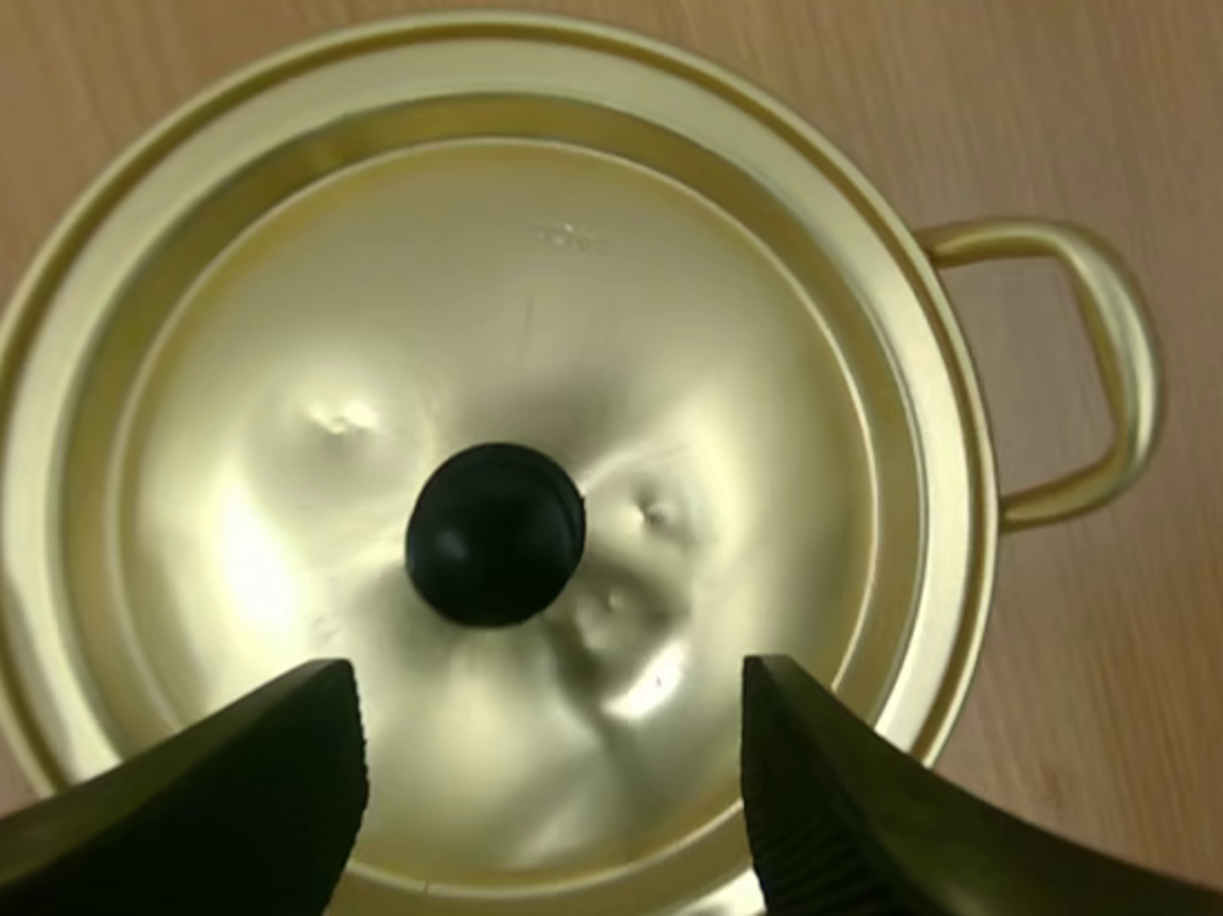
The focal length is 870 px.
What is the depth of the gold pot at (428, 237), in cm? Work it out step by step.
Physical size ≈ 17.4 cm
Edges: (71, 212), (943, 739)
Apparent size = √((943 - 71)² + (739 - 212)²) = 1019 px
Depth = focal length · physical size / apparent size = 870 · 17.4 / 1019 = 14.9 cm
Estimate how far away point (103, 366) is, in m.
0.143
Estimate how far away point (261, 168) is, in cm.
14.3
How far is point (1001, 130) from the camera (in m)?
0.227
